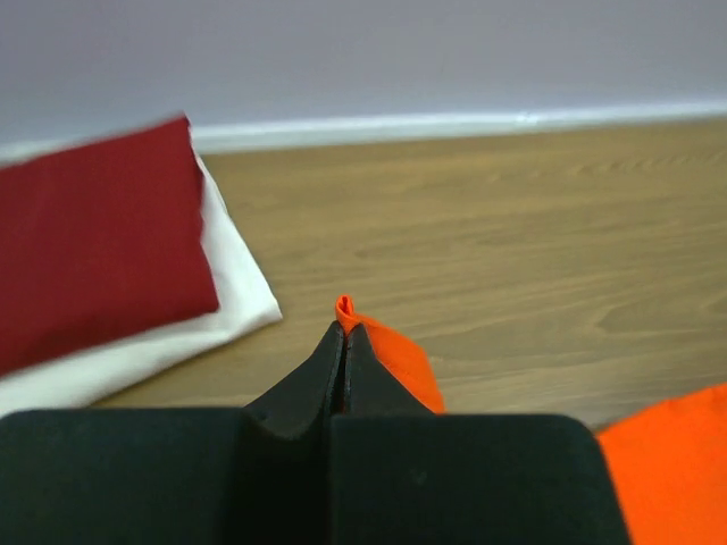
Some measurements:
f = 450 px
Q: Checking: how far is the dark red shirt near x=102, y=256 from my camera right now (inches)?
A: 12.3 in
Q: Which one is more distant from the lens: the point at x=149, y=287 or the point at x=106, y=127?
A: the point at x=106, y=127
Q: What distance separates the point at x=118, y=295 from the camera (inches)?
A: 11.5 in
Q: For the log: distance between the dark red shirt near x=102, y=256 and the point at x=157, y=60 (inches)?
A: 8.0 in
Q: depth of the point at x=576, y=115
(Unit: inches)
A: 20.1 in
